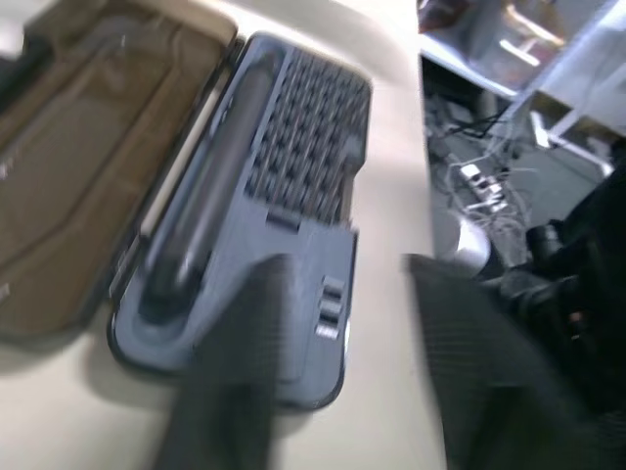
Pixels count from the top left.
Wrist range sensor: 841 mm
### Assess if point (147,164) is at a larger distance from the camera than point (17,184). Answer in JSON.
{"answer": true}

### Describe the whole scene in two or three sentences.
An open case lies on a pale surface, with a long dark cylindrical shape and rows of small slots in its blue-grey half. The dark fingers of a gripper reach in from the bottom, out of focus. On the right, beyond the edge of the surface, there is a tangle of cables and some dark equipment.

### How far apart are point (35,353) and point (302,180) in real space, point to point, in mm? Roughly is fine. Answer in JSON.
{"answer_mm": 122}

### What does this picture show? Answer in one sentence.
An open case with a dark blue-grey tray and a brownish lid lies on a pale surface, with two blurry dark gripper fingers in front.

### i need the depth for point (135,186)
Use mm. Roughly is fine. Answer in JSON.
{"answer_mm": 159}

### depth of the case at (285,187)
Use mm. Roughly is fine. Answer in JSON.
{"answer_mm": 177}

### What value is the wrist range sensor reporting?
841 mm

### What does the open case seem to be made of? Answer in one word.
Plastic

